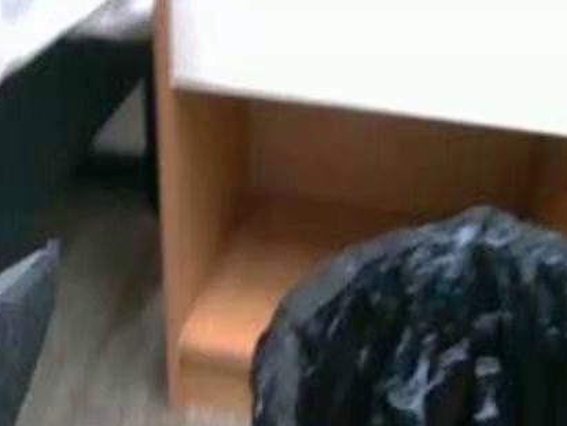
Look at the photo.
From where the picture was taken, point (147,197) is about 42.5 inches away.
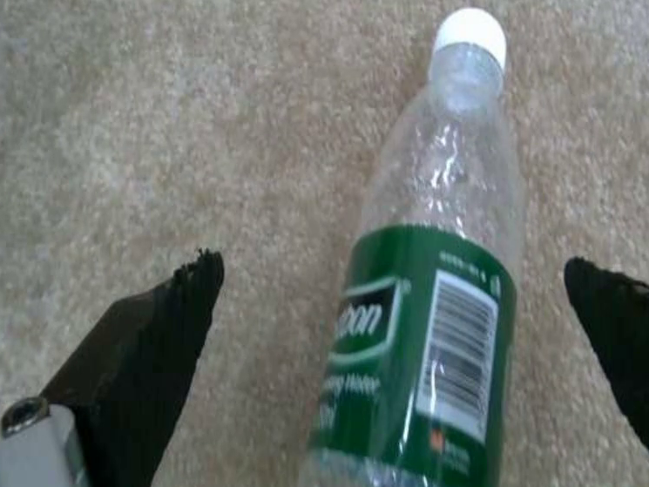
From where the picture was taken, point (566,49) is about 8.4 inches away.
